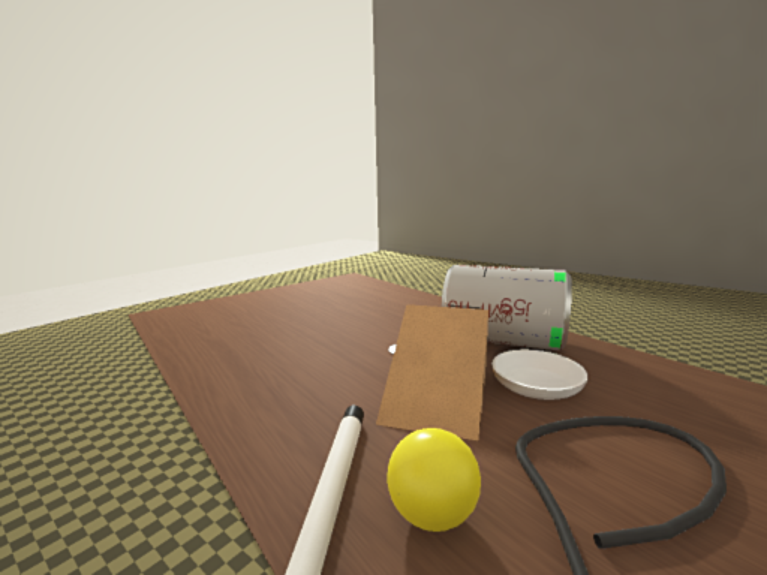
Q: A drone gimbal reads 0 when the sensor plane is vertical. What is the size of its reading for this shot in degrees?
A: 15°.
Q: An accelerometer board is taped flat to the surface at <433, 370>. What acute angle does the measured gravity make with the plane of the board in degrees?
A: 58°.
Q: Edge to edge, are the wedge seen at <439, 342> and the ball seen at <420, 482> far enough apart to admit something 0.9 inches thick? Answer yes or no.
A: Yes.
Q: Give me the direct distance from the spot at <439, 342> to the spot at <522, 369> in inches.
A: 3.3 inches.
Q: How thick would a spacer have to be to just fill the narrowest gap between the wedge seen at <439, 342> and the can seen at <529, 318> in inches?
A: 1.6 inches.
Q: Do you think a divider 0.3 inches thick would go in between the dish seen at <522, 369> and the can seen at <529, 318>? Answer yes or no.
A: Yes.
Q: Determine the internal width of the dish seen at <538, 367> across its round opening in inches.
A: 2.5 inches.
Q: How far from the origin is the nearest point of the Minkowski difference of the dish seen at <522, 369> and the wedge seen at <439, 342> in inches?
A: 0.2 inches.
